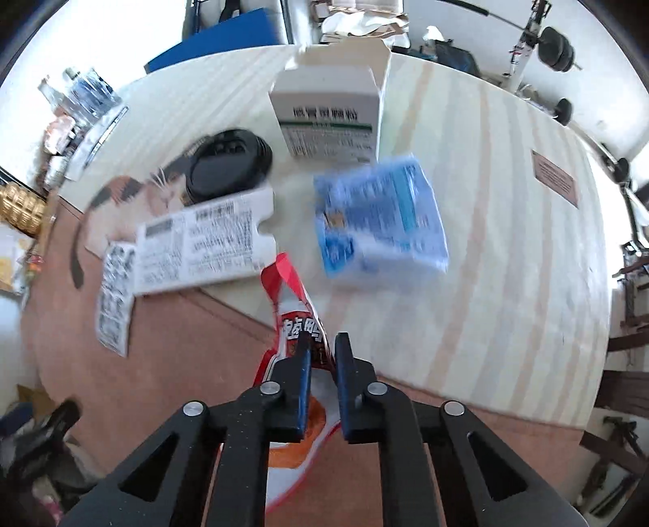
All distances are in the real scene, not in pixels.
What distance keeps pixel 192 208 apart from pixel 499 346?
0.936ft

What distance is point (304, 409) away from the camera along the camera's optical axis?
7.1cm

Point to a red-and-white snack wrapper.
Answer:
(298, 324)

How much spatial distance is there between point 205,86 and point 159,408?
42.2 centimetres

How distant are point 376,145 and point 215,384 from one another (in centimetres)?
21.9

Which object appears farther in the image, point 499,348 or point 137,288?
point 137,288

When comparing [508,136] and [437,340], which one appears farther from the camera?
[508,136]

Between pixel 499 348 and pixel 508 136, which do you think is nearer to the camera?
pixel 499 348

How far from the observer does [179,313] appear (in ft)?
0.60

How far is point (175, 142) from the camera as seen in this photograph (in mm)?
243

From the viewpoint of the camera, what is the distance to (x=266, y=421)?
6.5 centimetres

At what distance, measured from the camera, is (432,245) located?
0.16 m

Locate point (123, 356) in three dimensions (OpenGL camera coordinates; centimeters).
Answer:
(-19.2, -8.1, -17.9)

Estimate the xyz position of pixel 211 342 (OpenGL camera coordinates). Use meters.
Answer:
(-0.082, -0.052, -0.172)

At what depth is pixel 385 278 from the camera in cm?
16.9

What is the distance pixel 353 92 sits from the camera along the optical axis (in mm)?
130

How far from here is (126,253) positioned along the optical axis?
210 millimetres

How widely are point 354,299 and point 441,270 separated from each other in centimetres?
6.7
